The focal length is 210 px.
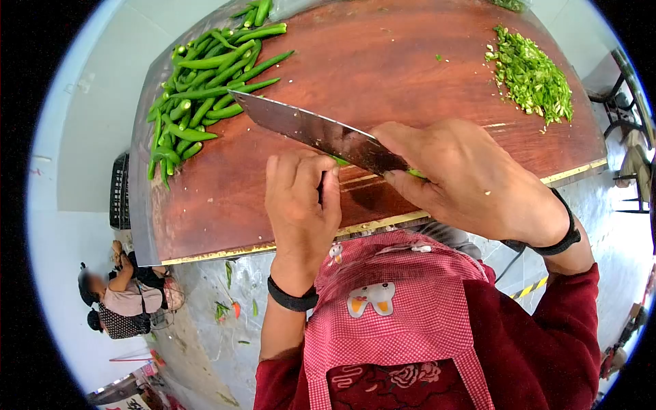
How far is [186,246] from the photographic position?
286 mm

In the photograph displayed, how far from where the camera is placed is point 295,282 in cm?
21.4

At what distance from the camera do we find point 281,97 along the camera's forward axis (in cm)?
25.4

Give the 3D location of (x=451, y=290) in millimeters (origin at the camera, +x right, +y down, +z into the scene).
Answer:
(126, 98, 219)

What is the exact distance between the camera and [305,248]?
0.199 m

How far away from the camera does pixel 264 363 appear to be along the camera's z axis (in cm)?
22.8

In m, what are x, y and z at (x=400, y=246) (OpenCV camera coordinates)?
(0.086, 0.061, 0.336)

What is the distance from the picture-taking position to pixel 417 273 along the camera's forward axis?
0.289 m

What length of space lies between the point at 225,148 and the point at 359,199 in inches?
8.42

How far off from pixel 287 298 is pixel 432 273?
0.202m

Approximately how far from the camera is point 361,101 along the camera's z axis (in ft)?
0.777

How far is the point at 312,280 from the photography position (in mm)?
219

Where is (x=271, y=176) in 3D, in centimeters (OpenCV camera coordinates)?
(-7.5, -3.2, 19.7)

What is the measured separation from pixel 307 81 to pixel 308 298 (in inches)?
11.07

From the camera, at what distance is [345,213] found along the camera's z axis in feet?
0.785

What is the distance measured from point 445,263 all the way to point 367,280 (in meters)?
0.124

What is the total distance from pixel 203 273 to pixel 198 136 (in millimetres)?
1253
